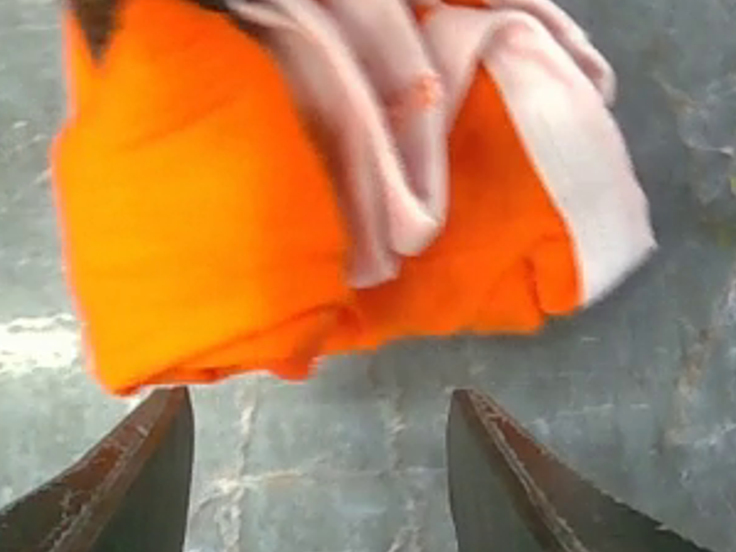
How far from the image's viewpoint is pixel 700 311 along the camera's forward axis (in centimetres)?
21.4

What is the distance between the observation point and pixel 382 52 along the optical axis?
0.618 feet

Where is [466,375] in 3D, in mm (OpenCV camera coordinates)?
(22, 23, 221)

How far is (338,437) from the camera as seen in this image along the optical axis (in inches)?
8.90

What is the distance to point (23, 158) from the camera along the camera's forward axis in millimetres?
228

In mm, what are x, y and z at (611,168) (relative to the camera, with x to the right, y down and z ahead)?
(47, -21, 189)

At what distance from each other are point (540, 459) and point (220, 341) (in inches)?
2.78

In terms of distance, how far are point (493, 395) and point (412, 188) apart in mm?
62

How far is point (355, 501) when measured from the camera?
22.7 cm

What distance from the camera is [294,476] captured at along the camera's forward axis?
0.749 feet

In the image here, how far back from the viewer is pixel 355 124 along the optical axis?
0.18 metres

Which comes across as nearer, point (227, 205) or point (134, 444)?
point (134, 444)

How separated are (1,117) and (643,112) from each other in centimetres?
14.8

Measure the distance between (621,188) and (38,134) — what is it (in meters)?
0.13

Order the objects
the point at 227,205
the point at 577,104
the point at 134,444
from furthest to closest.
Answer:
1. the point at 577,104
2. the point at 227,205
3. the point at 134,444

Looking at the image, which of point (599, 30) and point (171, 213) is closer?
point (171, 213)

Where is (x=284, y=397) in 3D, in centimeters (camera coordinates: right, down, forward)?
(-2.0, 2.9, 22.6)

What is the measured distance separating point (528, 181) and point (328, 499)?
0.297ft

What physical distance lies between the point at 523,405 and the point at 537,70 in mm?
76

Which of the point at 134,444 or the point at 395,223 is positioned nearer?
the point at 134,444

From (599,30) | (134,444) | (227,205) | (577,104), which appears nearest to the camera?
(134,444)

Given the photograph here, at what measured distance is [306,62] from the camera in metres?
0.19

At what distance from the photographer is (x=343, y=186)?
0.614 ft
